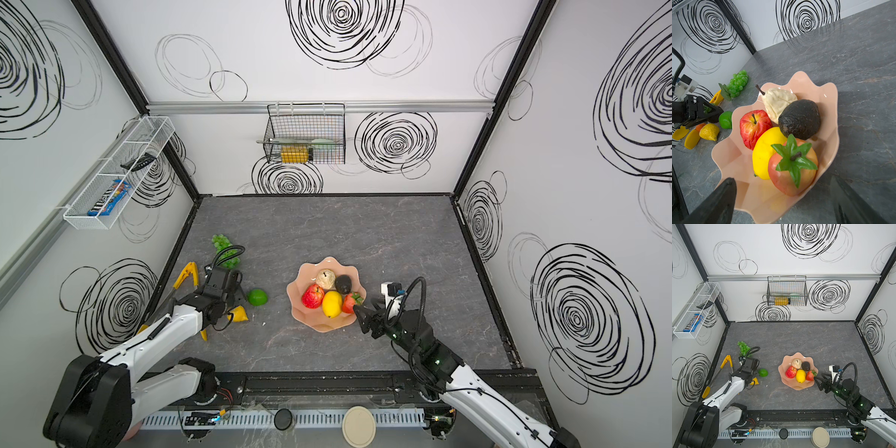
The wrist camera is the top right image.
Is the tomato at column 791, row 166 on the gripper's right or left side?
right
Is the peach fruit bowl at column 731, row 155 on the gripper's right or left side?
left
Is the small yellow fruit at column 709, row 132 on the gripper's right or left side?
left
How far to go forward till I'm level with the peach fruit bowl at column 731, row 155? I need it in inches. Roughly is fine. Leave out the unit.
5
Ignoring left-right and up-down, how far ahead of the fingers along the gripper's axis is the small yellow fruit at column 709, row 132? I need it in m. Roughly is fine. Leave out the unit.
0.27
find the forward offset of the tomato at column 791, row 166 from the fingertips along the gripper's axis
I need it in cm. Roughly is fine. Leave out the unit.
3
